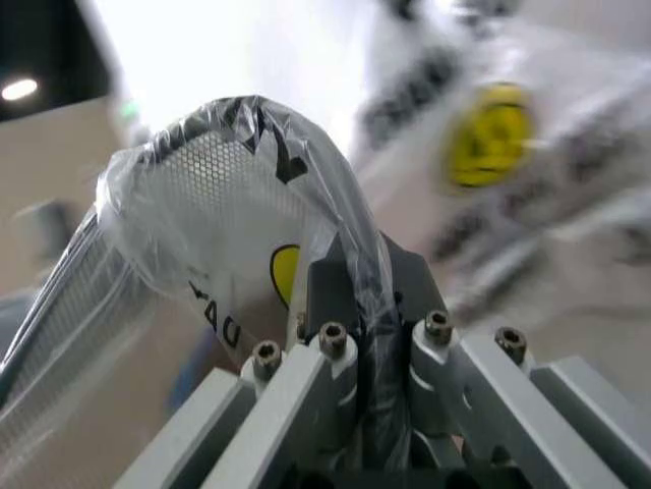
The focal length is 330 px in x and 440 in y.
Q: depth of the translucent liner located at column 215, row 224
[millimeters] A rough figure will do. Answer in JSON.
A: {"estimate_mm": 177}
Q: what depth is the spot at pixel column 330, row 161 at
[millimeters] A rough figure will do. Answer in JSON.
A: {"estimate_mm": 121}
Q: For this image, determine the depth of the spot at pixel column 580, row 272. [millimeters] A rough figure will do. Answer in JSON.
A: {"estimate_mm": 323}
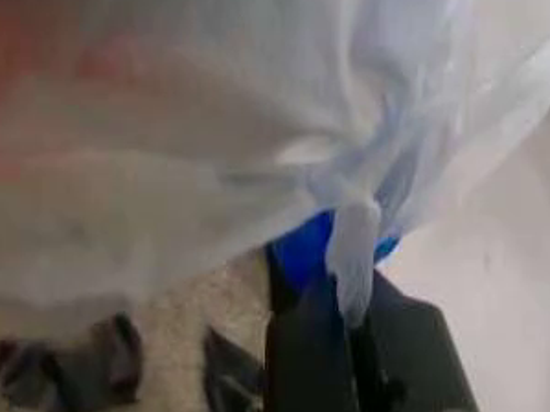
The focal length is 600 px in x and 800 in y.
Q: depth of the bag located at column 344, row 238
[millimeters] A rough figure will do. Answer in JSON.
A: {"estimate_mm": 123}
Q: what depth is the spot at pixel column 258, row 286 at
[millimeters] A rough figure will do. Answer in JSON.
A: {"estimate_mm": 377}
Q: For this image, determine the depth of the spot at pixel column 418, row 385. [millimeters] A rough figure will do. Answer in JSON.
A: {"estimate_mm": 103}
